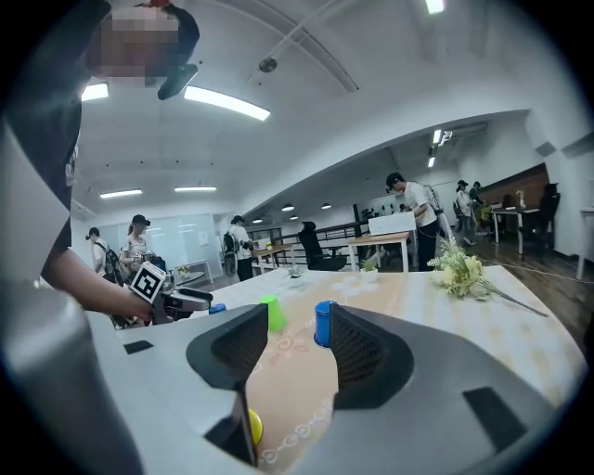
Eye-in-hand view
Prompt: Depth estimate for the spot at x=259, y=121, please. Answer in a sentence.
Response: The picture puts the spot at x=259, y=121 at a depth of 2.57 m.

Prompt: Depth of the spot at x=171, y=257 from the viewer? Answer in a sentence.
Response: As far as I can tell, the spot at x=171, y=257 is 3.62 m from the camera.

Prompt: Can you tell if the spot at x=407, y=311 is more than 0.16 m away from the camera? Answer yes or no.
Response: yes

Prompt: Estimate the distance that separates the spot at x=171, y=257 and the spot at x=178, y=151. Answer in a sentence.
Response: A string stretched from the spot at x=171, y=257 to the spot at x=178, y=151 would measure 3.21 m.

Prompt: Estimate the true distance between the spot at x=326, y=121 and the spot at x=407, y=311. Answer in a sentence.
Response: The estimated distance from the spot at x=407, y=311 to the spot at x=326, y=121 is 3.30 m.

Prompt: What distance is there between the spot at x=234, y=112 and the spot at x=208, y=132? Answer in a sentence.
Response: The segment joining the spot at x=234, y=112 and the spot at x=208, y=132 has a length of 0.85 m.

